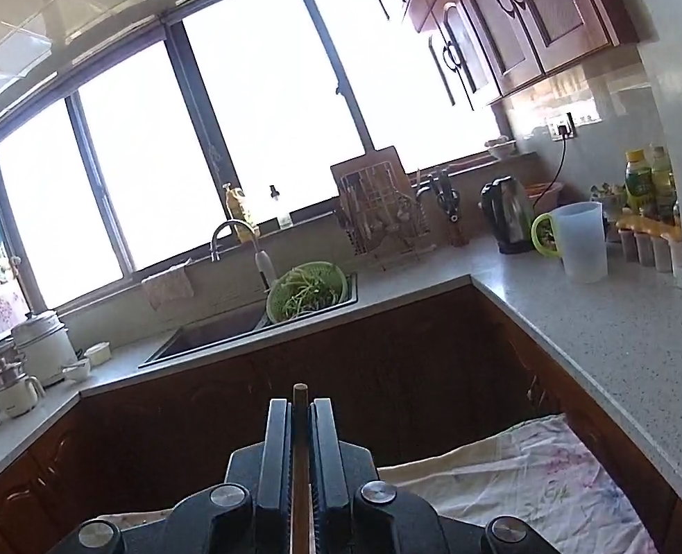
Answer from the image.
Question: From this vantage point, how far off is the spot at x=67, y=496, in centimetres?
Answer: 107.6 centimetres.

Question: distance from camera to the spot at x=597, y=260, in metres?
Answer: 0.835 metres.

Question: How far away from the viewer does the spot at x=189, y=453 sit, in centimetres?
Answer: 137.6 centimetres.

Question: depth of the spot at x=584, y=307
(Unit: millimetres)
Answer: 742 millimetres.

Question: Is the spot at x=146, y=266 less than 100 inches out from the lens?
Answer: Yes.

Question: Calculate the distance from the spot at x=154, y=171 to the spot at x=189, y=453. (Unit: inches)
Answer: 53.3 inches.

